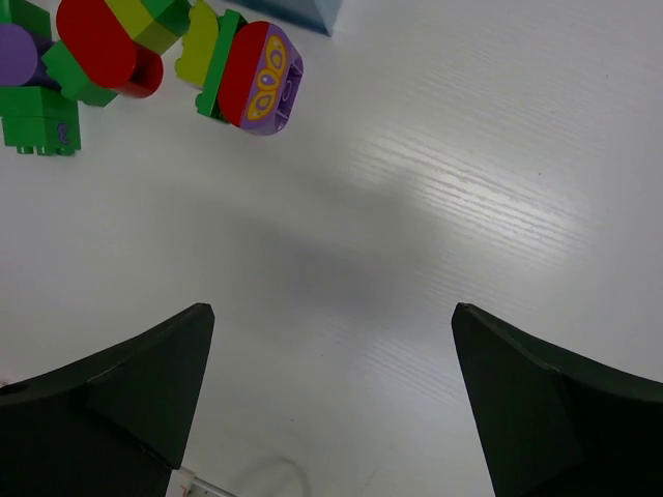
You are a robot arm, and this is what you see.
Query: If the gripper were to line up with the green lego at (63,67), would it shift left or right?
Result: left
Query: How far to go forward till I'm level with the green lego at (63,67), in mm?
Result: 180
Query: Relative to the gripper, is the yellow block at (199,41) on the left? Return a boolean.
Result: True
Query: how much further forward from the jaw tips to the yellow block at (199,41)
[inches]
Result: 6.9
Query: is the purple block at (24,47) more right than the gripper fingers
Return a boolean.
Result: False
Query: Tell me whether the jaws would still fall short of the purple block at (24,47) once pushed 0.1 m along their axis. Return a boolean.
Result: True
